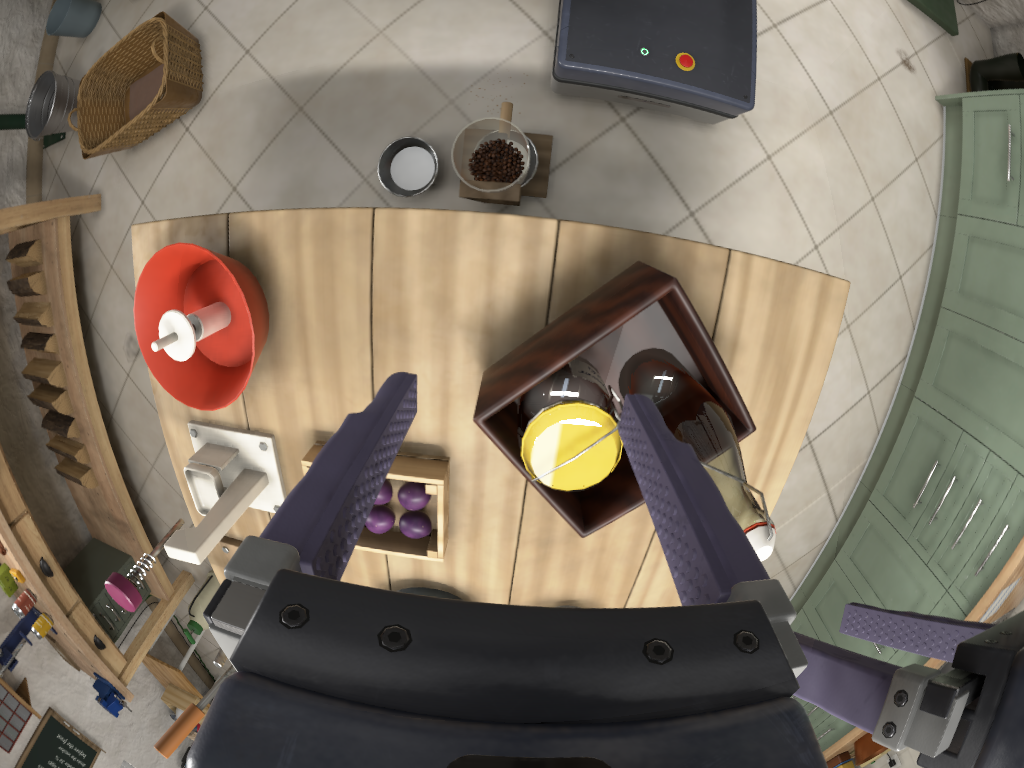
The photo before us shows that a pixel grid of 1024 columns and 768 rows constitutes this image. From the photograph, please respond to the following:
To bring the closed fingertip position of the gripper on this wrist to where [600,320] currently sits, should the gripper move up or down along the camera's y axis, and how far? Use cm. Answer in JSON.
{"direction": "up", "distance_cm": 5.8}

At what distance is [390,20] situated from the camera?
2.941 feet

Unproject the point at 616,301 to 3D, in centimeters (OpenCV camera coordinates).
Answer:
(8.7, -6.9, 35.0)

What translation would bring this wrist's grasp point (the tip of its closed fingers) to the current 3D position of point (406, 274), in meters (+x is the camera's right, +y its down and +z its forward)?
(-0.109, -0.118, 0.248)

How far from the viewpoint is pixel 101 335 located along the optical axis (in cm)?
127.9

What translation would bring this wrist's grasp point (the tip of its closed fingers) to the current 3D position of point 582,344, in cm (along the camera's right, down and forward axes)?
(5.1, -3.8, 16.0)

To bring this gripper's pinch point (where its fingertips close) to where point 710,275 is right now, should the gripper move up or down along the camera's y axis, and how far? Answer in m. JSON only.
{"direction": "up", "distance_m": 0.121}

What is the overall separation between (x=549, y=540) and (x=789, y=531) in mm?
1640

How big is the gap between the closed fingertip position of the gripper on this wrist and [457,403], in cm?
30.9

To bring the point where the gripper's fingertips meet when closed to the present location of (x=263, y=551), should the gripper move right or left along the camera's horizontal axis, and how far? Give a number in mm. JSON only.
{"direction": "left", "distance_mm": 50}

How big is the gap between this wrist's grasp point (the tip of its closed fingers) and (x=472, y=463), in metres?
0.347

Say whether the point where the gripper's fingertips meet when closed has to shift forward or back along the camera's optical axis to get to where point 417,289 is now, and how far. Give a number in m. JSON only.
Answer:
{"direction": "forward", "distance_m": 0.254}

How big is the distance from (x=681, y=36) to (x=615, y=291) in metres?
0.835

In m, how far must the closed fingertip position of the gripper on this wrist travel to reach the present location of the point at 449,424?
0.324

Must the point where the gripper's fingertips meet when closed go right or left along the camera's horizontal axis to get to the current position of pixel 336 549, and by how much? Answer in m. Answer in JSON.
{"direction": "left", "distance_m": 0.042}

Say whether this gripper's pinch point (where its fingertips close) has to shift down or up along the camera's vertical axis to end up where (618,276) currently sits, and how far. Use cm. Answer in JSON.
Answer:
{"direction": "up", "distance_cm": 11.3}

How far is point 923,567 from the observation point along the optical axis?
94.8cm

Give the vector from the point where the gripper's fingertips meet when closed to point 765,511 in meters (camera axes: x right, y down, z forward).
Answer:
(0.142, 0.066, 0.043)

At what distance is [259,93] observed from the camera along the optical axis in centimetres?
96.6

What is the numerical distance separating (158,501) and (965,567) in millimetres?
3407
